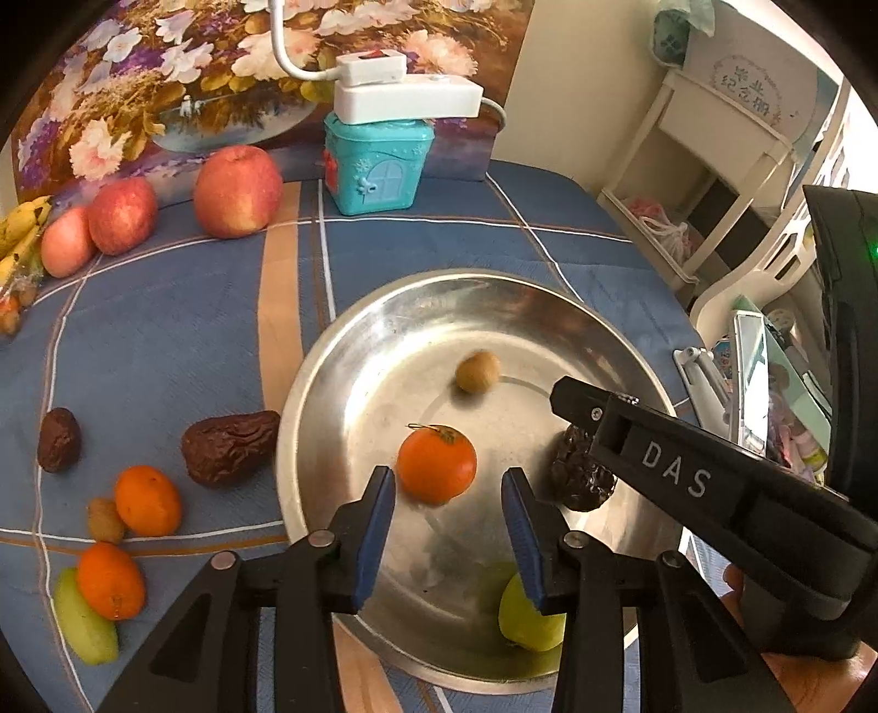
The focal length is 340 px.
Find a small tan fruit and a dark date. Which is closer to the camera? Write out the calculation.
Small tan fruit: pixel (478, 372), depth ≈ 18.7 cm
Dark date: pixel (579, 477), depth ≈ 15.6 cm
Depths: 15.6 < 18.7
Closer: dark date
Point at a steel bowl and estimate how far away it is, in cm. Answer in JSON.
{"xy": [352, 373], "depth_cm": 16.7}
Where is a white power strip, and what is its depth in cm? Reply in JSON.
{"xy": [406, 96], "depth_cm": 18.0}
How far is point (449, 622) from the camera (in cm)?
12.9
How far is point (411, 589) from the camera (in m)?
0.136
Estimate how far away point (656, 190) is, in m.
0.482
